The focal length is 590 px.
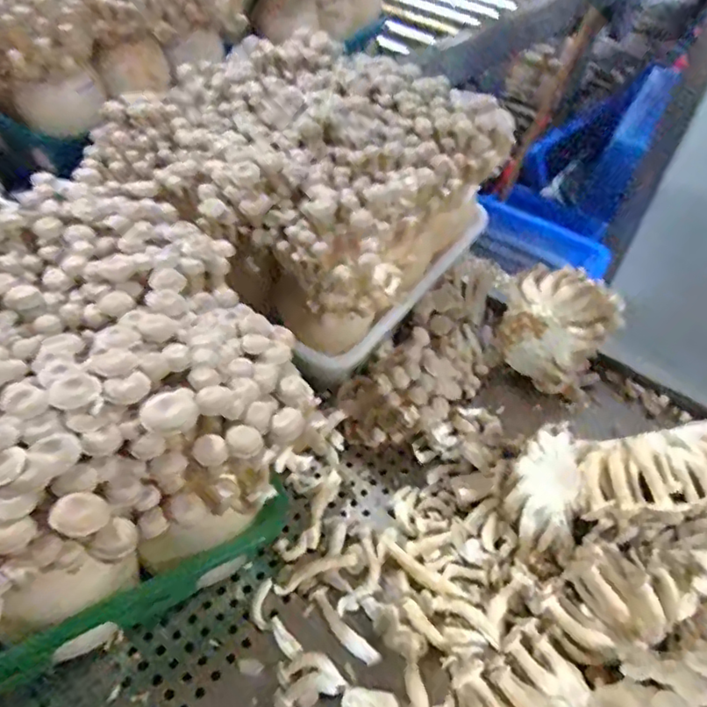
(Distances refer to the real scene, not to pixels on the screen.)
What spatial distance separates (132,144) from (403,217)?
0.40 m

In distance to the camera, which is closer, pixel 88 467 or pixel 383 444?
pixel 88 467

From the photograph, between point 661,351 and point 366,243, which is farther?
point 661,351

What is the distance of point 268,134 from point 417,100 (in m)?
0.23

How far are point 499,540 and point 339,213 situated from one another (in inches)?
16.92

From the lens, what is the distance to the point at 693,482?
58.2cm

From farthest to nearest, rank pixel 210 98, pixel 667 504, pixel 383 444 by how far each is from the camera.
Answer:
1. pixel 210 98
2. pixel 383 444
3. pixel 667 504

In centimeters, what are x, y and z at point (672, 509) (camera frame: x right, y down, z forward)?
(30.7, 15.0, 56.9)

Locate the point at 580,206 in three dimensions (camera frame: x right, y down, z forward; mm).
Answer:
(916, -594, 2387)

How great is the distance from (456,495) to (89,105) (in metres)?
0.88

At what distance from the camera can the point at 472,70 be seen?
6.572 feet

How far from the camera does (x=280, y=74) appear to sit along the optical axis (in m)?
0.93

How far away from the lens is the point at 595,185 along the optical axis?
92.46 inches

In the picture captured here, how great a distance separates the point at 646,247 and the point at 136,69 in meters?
1.29

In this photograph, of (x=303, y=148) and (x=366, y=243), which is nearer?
(x=366, y=243)

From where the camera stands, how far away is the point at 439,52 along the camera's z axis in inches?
63.63

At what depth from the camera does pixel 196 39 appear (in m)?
1.11

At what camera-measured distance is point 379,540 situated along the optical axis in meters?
0.68

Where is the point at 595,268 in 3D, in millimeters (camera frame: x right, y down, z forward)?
(611, -214, 1494)

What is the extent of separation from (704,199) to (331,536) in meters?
1.30

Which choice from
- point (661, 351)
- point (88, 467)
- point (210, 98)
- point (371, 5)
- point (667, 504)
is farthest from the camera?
point (661, 351)

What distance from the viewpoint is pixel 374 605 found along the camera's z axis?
0.63 meters

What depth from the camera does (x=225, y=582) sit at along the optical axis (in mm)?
654
